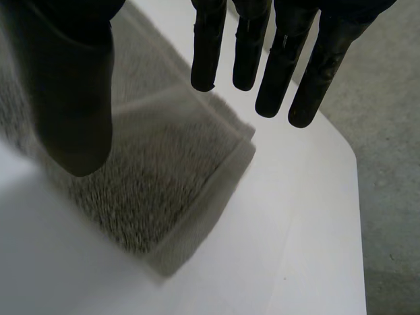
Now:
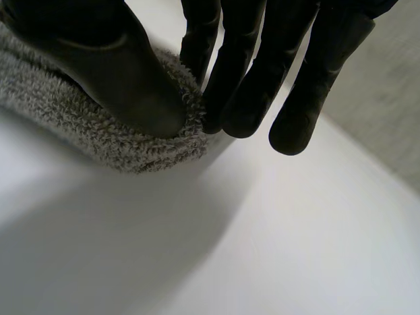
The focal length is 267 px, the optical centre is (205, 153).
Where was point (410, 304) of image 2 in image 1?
[279, 201]
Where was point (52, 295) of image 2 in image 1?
out of view
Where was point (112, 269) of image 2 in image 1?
out of view
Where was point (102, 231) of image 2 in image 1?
out of view
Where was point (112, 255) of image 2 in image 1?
out of view
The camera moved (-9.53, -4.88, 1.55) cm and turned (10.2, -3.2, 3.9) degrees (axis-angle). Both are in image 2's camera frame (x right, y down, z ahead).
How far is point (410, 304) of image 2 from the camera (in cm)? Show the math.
Same point in image 1: (279, 201)
Lens distortion: small
Corrected for the turn = (279, 201) rotated by (-10.2, 3.2, -3.9) degrees = (304, 247)
Shift in x = 304 − 410 = -106 px
Pixels from centre = 304 − 205 = 99 px
Depth = (focal length × move right − pixels from centre × move ahead) ÷ shift = (267 × (-9.53) − 99 × 1.55) ÷ (-106) = (-2544.51 − 153.45) ÷ (-106) = -2697.96 ÷ (-106) = 25.5 cm
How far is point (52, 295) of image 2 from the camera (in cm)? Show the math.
Same point in image 1: out of view, so can't triangulate
Estimated depth ≈ 10.5 cm
